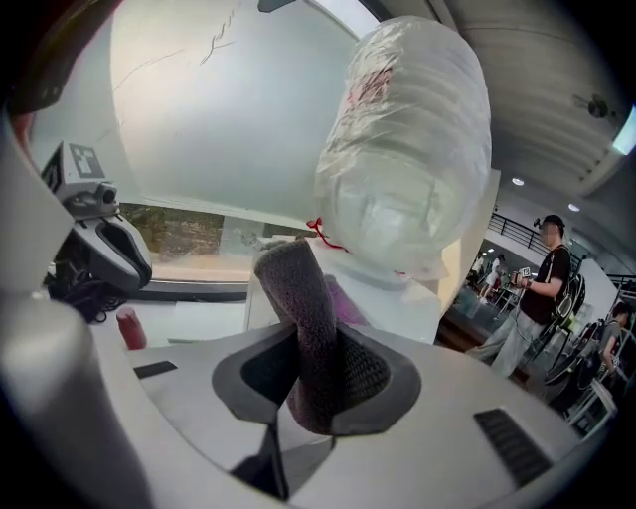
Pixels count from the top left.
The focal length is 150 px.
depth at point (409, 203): 131 millimeters
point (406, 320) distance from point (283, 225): 685 millimeters
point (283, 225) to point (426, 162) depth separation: 621 millimeters
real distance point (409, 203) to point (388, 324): 120 millimeters
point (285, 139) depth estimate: 571 millimeters
